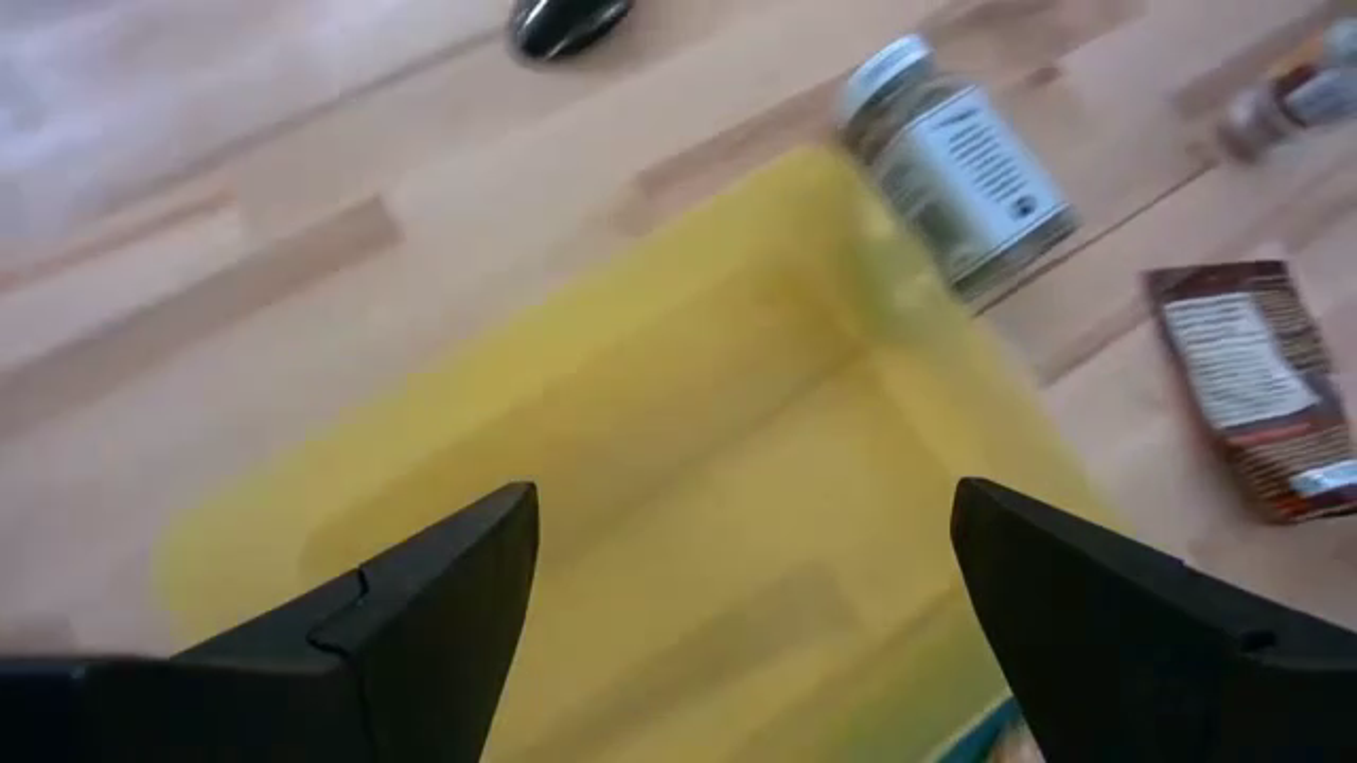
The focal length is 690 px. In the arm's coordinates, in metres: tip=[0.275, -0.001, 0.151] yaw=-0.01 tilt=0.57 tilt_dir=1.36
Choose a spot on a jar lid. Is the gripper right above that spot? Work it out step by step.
Jar lid: pixel (906, 54)
Where the gripper would land: (659, 522)
Offset right in the picture ≈ 0.098 m
Offset up in the picture ≈ 0.189 m
Picture right, in the arm's axes = (cos(yaw), sin(yaw)) = (cos(-0.01), sin(-0.01)) = (1.000, -0.010)
Picture up, in the arm's axes = (-sin(yaw), cos(yaw)) = (0.010, 1.000)
Move = offset right * picture right + offset up * picture up = 0.098 * (1.000, -0.010) + 0.189 * (0.010, 1.000) = (0.100, 0.188) m
Target = tip + move = (0.275, -0.001) + (0.100, 0.188) = (0.375, 0.187) m
Distance to move = sqrt(0.100^2 + 0.188^2) = 0.213 m
Lined up (within 0.02 m)? 0.213 >= 0.02, so no
